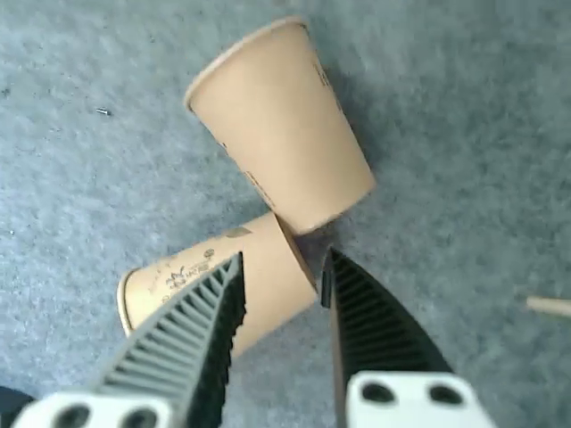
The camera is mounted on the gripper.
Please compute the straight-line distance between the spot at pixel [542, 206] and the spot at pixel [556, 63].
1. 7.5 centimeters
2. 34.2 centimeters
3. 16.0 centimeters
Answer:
1.
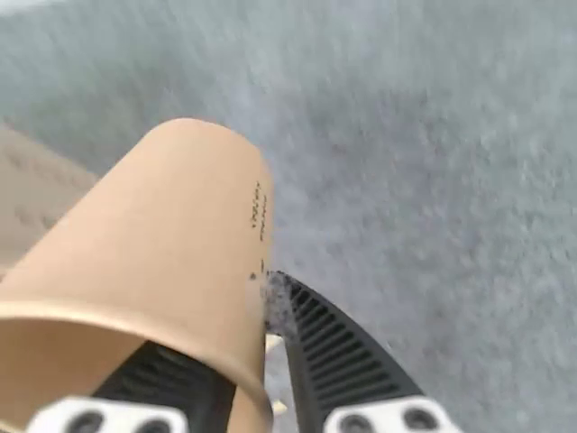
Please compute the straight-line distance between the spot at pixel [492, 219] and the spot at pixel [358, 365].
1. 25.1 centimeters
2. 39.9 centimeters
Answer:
1.
